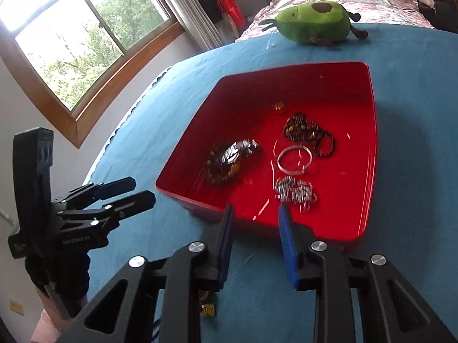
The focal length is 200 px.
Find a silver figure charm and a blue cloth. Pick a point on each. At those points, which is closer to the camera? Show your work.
Silver figure charm: pixel (292, 191), depth ~ 22.9 cm
Blue cloth: pixel (426, 191), depth ~ 16.0 cm
Comparison: 16.0 < 22.9
Closer: blue cloth
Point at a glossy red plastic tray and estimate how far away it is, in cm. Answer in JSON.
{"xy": [334, 94], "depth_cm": 27.7}
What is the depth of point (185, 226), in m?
0.263
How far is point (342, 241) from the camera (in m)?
0.120
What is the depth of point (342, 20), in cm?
33.2
